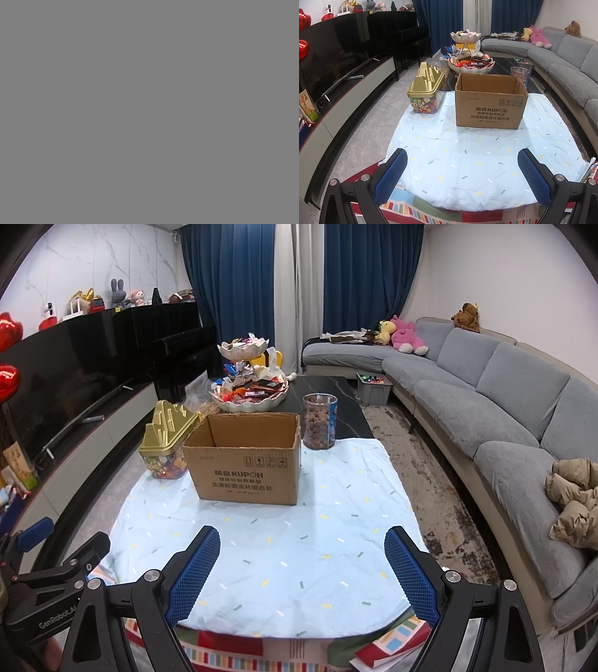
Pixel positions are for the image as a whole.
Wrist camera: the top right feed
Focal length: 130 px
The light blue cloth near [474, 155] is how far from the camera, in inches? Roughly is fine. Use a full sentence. From the lens, the light blue cloth near [474, 155] is about 16 inches away.
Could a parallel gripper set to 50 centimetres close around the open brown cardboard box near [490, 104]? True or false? True.
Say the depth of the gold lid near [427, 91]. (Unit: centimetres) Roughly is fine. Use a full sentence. The range from the camera to the gold lid near [427, 91] is 50 centimetres.
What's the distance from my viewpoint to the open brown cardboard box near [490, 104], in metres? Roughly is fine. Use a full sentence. Looking through the camera, the open brown cardboard box near [490, 104] is about 0.42 metres away.
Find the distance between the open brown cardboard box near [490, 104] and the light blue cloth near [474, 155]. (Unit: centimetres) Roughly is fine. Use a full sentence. In the real scene, the open brown cardboard box near [490, 104] and the light blue cloth near [474, 155] are separated by 16 centimetres, point to point.
